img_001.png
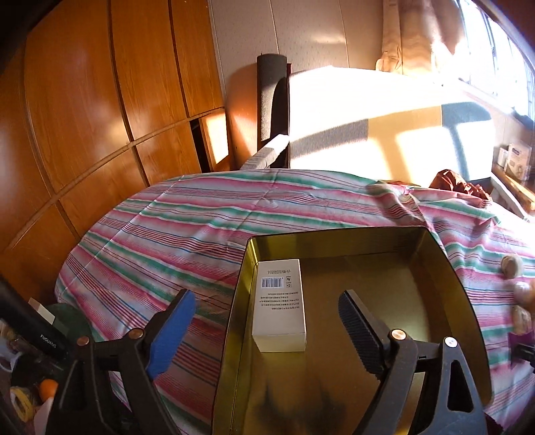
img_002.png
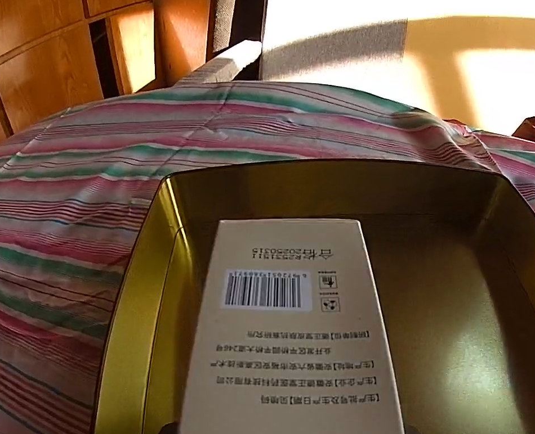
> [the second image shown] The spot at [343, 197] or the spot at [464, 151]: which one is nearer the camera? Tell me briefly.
The nearer one is the spot at [343, 197].
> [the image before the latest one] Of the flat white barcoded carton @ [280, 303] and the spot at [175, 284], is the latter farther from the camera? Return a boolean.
True
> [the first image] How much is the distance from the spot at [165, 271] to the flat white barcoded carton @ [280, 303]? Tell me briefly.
I get 230 millimeters.
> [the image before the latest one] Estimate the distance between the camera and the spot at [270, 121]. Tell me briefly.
Somewhere near 985 millimeters.
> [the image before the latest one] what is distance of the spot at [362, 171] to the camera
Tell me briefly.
858 millimeters or so.
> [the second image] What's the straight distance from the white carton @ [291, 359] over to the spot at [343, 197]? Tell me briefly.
About 208 millimeters, straight-line.
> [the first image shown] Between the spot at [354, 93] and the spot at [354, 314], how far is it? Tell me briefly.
981 millimeters or so.
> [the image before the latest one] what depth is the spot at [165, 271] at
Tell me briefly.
Roughly 328 millimeters from the viewpoint.
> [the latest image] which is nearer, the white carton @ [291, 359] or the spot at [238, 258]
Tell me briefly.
It's the white carton @ [291, 359].
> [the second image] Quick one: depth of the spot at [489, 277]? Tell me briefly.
228 millimeters.
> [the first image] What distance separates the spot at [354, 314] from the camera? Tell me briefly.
Approximately 92 millimeters.
